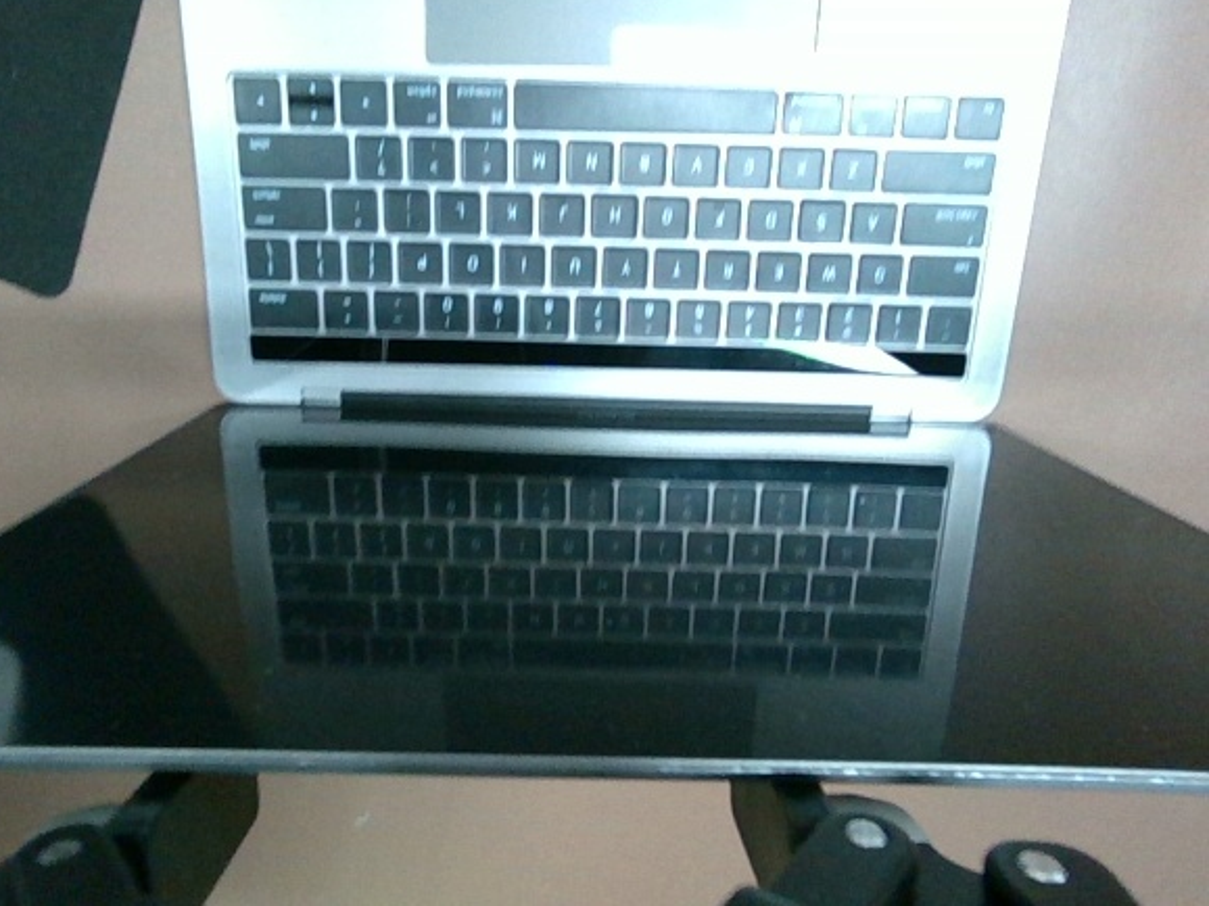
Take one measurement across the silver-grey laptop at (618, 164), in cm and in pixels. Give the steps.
True size ≈ 30.1 cm
Edge pixels: (197, 164), (1038, 164)
Size in pixels = 1038 - 197 = 841 px
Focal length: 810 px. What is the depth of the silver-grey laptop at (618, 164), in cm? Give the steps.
Distance from the camera = focal length · true size / size in pixels = 810 · 30.1 / 841 = 29.0 cm
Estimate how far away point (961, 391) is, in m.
0.309
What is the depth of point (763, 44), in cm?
27.6
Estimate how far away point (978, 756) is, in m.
0.131
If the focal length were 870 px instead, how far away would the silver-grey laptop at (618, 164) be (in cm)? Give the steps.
Distance from the camera = focal length · true size / size in pixels = 870 · 30.1 / 841 = 31.1 cm
